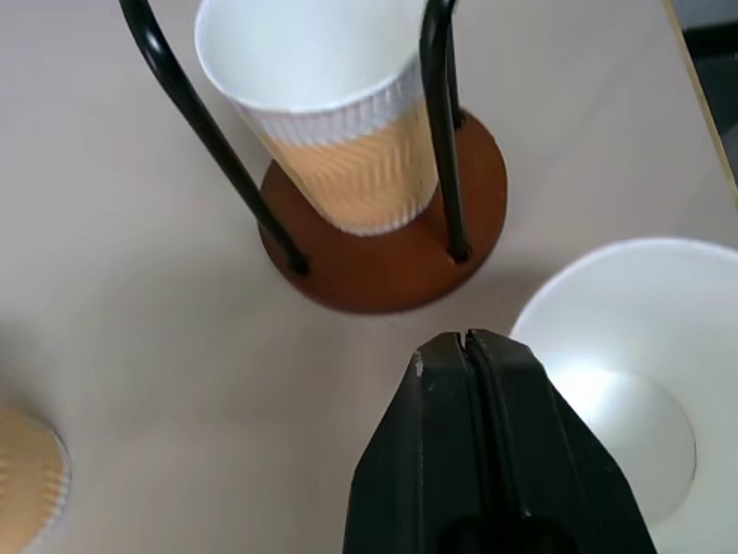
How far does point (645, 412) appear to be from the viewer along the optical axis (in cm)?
19.2

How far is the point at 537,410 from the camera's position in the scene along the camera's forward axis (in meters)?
0.068

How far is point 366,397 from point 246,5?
0.456ft

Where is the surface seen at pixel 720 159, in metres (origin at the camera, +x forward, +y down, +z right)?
(0.233, -0.048, 0.143)

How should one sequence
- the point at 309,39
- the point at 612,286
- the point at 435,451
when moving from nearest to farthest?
the point at 435,451, the point at 612,286, the point at 309,39

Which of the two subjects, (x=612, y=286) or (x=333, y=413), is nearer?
(x=612, y=286)

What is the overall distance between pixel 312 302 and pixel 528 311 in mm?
108

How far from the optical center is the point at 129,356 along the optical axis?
9.77 inches

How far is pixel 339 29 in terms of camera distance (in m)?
0.207

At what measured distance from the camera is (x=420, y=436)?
0.065 meters

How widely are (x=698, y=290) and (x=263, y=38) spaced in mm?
152

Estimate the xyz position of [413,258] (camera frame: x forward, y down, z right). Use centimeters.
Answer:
(23.3, -0.7, 1.8)

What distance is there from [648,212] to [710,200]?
0.97 inches

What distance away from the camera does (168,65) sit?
0.489ft

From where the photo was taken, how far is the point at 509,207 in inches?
9.50

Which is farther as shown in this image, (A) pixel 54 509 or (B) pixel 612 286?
(A) pixel 54 509

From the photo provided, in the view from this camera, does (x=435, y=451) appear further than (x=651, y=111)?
No

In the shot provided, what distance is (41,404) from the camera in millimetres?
247

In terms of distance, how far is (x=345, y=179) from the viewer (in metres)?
0.195

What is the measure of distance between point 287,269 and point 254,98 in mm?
75

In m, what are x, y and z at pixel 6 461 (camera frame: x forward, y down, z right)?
(0.193, 0.060, -0.117)

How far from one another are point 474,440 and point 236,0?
0.550ft

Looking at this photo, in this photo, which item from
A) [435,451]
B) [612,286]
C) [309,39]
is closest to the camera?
[435,451]
